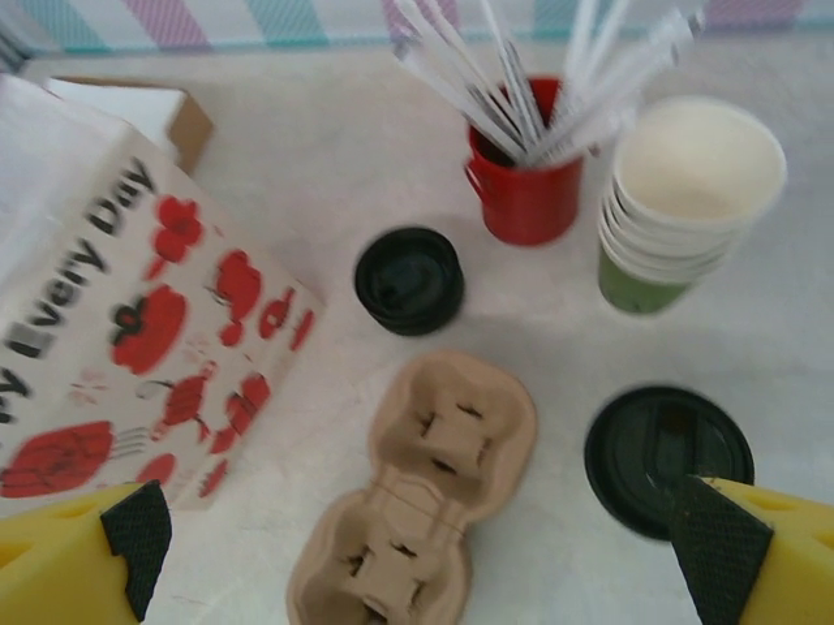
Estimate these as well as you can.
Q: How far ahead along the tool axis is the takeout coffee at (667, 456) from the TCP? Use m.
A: 0.153 m
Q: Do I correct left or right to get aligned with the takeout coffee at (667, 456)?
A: right
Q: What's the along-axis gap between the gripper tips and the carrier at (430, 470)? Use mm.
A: 209 mm
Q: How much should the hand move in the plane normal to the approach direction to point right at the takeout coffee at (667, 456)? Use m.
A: right 0.141 m, then down 0.125 m
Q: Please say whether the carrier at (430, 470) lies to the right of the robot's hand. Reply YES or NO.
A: YES
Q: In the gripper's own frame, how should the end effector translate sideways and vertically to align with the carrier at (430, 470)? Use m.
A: right 0.011 m, then down 0.188 m
